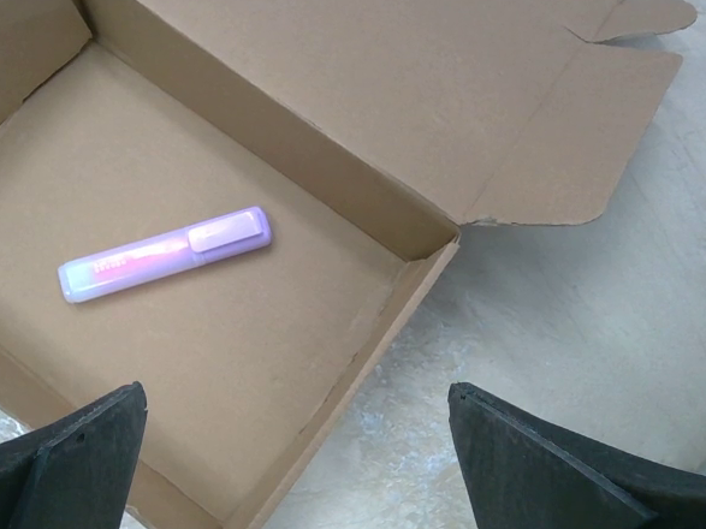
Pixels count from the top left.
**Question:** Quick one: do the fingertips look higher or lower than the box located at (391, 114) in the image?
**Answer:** lower

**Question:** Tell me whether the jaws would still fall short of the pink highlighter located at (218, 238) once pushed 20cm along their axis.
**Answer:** no

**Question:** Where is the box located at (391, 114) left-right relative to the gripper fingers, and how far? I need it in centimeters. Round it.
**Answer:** right: 5cm

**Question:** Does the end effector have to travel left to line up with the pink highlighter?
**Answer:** yes

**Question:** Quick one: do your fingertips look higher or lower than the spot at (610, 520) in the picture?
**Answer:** higher

